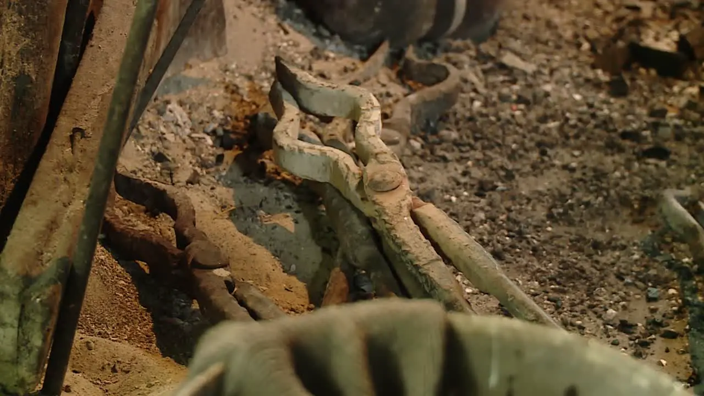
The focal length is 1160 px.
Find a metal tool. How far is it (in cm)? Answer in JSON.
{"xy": [385, 195], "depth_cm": 83.5}
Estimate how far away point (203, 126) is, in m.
1.100
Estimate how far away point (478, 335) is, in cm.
58.6
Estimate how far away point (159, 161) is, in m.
1.024
